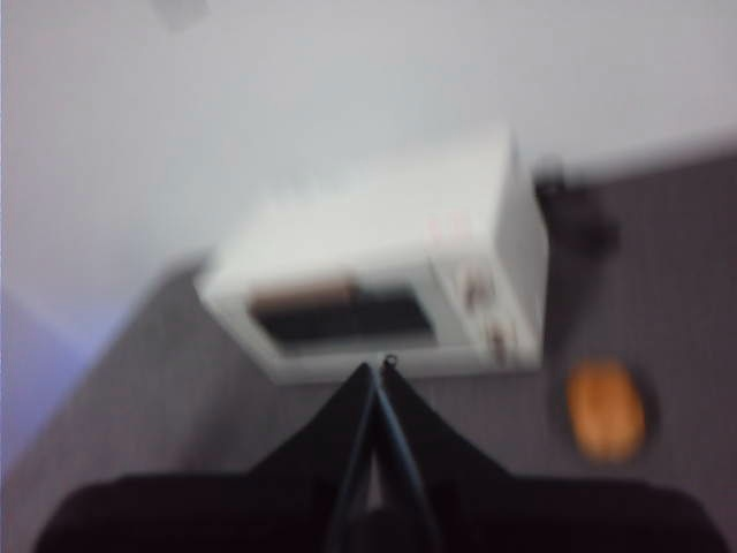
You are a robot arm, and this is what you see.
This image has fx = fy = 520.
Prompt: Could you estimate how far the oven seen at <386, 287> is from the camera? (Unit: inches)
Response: 20.6 inches.

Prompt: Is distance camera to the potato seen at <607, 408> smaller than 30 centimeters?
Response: Nope.

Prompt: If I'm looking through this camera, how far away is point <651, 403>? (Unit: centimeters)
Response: 49.1 centimeters.

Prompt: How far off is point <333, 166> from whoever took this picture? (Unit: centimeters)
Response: 88.4 centimeters.

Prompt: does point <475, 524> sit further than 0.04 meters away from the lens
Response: Yep.

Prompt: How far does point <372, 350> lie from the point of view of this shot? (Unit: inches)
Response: 24.5 inches.

